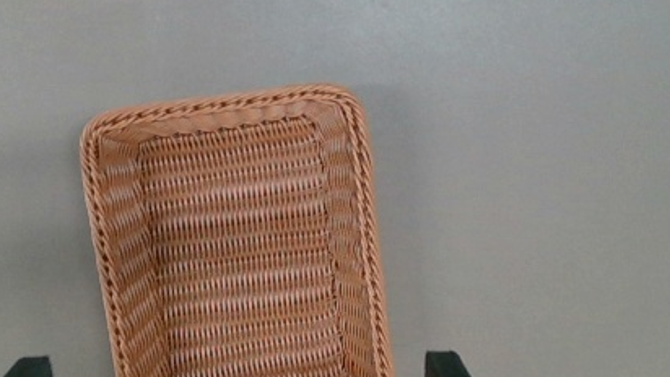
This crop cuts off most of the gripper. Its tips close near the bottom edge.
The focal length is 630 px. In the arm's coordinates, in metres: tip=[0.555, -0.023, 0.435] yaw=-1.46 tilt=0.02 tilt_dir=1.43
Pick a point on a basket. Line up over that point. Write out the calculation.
Basket: at (230, 202)
Spot straight below the gripper: (275, 149)
Offset right in the image ≈ -0.044 m
Offset up in the image ≈ -0.048 m
Image right, in the arm's axes = (cos(yaw), sin(yaw)) = (cos(-1.46), sin(-1.46)) = (0.111, -0.994)
Image up, in the arm's axes = (-sin(yaw), cos(yaw)) = (0.994, 0.111)
Move = offset right × image right + offset up × image up = -0.044 × (0.111, -0.994) + (-0.048) × (0.994, 0.111) = (-0.053, 0.038) m
Target = tip + move = (0.555, -0.023) + (-0.053, 0.038) = (0.502, 0.015) m
Distance to move = √((-0.053)² + 0.038²) = 0.065 m
Lined up already (within 0.02 m)? 0.065 ≥ 0.02, so no
